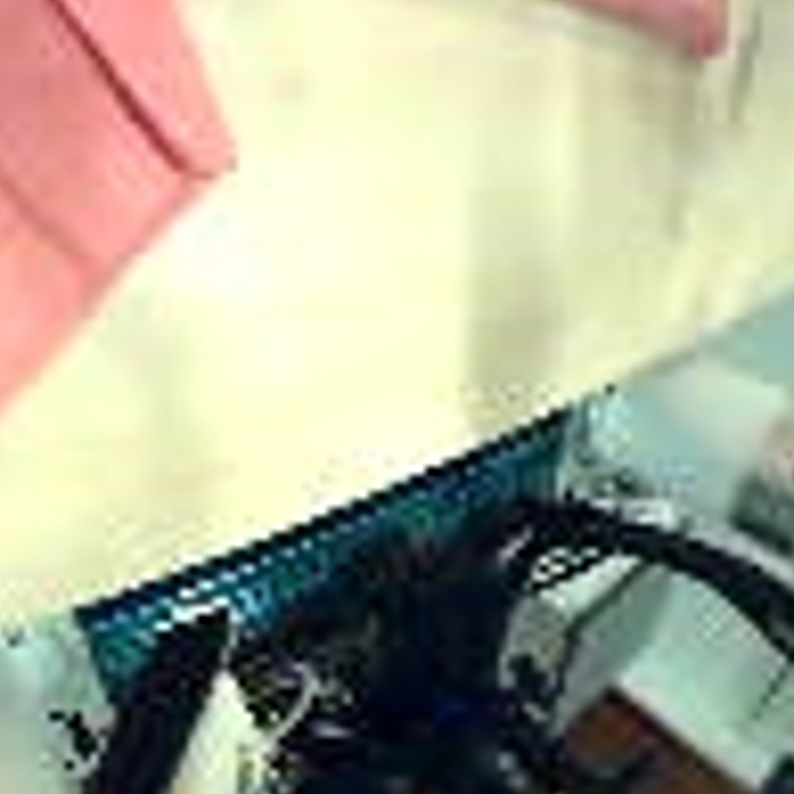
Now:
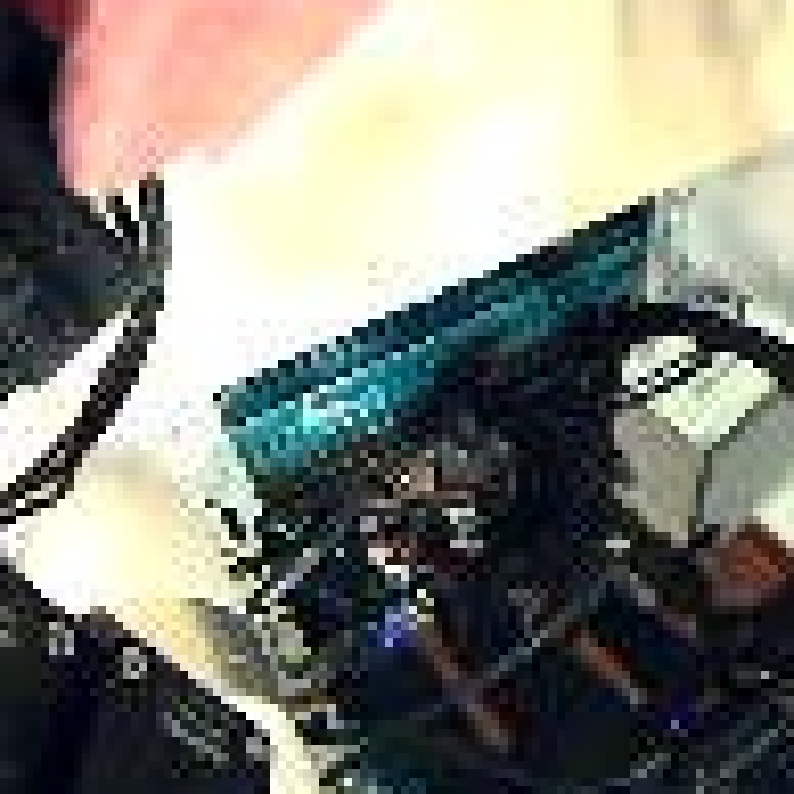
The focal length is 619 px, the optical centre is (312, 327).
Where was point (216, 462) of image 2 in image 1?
[71, 670]
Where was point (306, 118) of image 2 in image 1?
[233, 285]
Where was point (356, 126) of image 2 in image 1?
[289, 302]
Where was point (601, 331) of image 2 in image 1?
[503, 529]
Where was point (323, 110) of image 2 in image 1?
[254, 277]
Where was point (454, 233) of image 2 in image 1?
[380, 432]
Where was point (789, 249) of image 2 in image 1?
[714, 455]
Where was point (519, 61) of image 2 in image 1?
[477, 244]
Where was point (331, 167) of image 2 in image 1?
[252, 348]
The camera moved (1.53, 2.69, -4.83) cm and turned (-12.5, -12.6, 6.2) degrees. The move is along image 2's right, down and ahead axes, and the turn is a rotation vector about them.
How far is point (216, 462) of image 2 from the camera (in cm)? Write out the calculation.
Match in image 1: (71, 670)
Lens distortion: too large to triangulate
Depth by eye ≈ 32.8 cm
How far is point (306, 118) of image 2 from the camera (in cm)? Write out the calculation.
Match in image 1: (233, 285)
Lens distortion: small
With the camera's turn undone = (233, 285) rotated by (12.5, 12.6, -6.2) degrees = (358, 147)
Disparity in x = 358 - 306 = 52 px
Pixels from centre = 358 - 312 = 46 px
Depth = (focal length * move right - pixels from centre * move ahead) / disparity = (619 * 1.53 - 46 * (-4.83)) / 52 = (947.07 - (-222.18)) / 52 = 1169.25 / 52 = 22.5 cm
